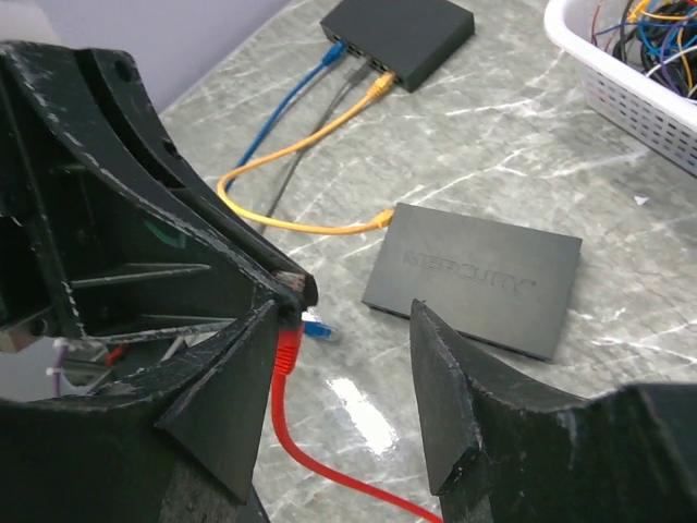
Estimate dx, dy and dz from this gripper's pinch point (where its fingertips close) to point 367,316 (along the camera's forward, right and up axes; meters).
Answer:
(0.247, 0.015, -0.034)

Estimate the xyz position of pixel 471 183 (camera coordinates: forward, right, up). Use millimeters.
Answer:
(408, 109, 72)

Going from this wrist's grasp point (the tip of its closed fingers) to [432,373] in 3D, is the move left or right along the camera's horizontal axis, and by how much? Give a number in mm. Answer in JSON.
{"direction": "right", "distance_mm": 23}

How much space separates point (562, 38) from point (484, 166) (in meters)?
0.13

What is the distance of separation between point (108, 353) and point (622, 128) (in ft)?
1.84

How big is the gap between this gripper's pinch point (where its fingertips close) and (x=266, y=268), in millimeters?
34

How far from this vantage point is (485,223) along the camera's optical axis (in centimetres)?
36.3

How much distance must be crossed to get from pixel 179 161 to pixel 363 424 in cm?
27.8

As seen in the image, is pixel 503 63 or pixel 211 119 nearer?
pixel 503 63

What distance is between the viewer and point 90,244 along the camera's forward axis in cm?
15.3

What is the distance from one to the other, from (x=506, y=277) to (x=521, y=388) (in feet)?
0.92

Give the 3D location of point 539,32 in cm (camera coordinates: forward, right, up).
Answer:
(44.1, 19.0, 23.6)

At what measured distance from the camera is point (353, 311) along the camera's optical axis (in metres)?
0.40

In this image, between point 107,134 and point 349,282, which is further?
point 349,282

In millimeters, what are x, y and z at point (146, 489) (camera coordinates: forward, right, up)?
(63, -31, -34)

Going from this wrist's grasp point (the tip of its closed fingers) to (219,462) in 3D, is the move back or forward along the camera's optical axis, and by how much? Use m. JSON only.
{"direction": "back", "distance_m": 0.062}

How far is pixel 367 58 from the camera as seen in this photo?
0.48 metres

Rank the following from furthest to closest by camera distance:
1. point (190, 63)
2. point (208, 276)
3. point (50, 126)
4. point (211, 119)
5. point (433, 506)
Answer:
point (190, 63), point (211, 119), point (208, 276), point (50, 126), point (433, 506)

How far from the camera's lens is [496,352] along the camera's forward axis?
347 mm

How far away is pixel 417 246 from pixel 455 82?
0.20 meters

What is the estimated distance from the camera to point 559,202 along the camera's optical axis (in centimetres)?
37.5

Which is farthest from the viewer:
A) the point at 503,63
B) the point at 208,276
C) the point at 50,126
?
the point at 503,63

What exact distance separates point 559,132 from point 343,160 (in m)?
0.21

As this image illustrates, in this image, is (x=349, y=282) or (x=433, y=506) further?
(x=349, y=282)

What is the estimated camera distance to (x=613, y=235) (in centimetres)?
35.0

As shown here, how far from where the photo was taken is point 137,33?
1.822 feet

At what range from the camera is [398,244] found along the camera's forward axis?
38.3 cm
